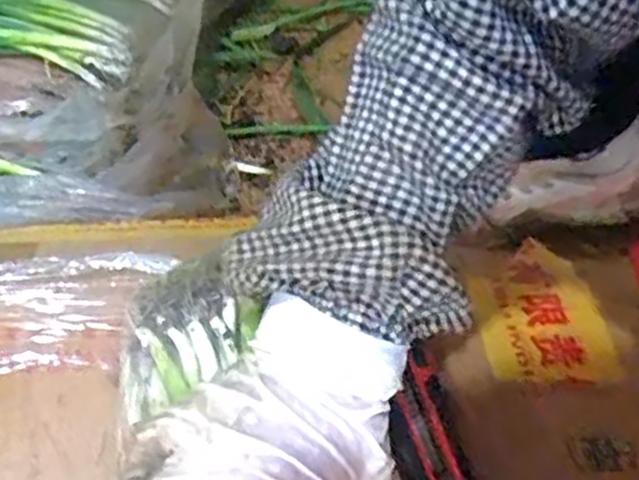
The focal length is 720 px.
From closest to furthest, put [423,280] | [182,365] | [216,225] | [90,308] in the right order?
1. [423,280]
2. [182,365]
3. [90,308]
4. [216,225]

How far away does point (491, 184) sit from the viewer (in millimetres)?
330

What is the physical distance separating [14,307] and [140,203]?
18.9cm

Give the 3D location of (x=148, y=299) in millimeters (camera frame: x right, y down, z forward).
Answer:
(-93, 32, 385)

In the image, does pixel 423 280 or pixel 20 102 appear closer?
pixel 423 280

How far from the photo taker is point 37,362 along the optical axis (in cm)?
40.3

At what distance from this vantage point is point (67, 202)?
1.878ft

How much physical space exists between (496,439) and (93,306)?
246 millimetres

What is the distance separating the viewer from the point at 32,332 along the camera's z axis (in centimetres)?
41.3

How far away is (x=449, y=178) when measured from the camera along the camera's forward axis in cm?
31.1

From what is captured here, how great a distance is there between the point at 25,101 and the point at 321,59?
319mm

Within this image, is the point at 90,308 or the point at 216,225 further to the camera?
the point at 216,225

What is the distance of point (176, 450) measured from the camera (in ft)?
0.988

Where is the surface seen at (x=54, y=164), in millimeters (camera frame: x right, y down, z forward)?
(-254, -73, 665)

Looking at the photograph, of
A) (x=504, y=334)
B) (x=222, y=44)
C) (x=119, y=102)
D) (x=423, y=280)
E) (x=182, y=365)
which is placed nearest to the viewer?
(x=423, y=280)

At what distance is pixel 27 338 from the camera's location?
1.346 ft

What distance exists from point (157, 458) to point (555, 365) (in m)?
0.269

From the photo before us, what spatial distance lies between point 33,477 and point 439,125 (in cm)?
27.3

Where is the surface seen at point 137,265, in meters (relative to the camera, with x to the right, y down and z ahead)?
(-0.118, 0.017, 0.456)

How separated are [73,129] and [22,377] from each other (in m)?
0.322

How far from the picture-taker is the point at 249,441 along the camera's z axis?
0.288 meters

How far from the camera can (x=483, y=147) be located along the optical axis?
30.5 centimetres

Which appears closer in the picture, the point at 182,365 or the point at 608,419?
the point at 182,365
